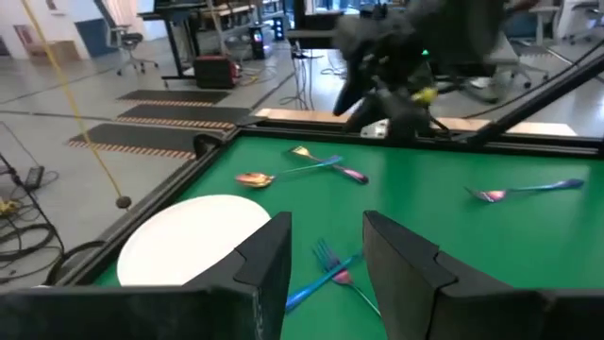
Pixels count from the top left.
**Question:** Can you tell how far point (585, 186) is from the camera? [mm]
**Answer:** Close to 480 mm.

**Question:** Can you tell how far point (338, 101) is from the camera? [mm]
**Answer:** Close to 428 mm.

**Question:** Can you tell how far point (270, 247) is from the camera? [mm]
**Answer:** Close to 74 mm.

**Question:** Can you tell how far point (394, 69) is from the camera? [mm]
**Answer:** Close to 345 mm.

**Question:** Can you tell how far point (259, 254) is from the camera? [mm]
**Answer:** Close to 70 mm.

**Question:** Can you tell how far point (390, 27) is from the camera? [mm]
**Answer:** Close to 329 mm.

